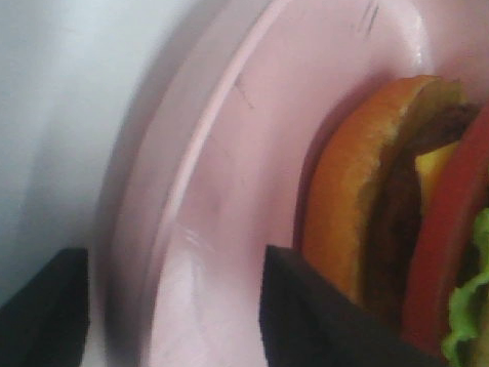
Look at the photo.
<question>Which way to the layered burger at (420,234) from the tool tip, left or right?</question>
<answer>right</answer>
<question>Which way to the round pink plastic plate at (247,193) from the tool tip, left or right?</question>
<answer>right</answer>
<question>Where along the depth axis is the round pink plastic plate at (247,193), counting from the camera (mm)?</question>
<answer>157 mm</answer>
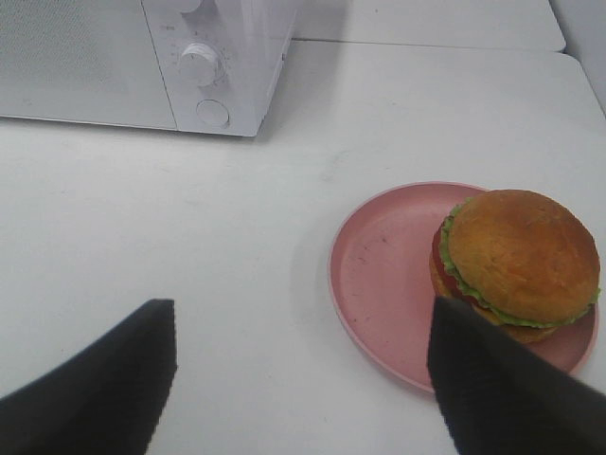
<question>Which way to the burger at (520,261) from the tool tip, left or right?</question>
<answer>right</answer>
<question>Which way to the round pink plate at (379,285) from the tool tip, left or right?</question>
<answer>right</answer>
<question>Where along the depth axis is the burger at (520,261), counting from the camera (mm)?</question>
<answer>319 mm</answer>
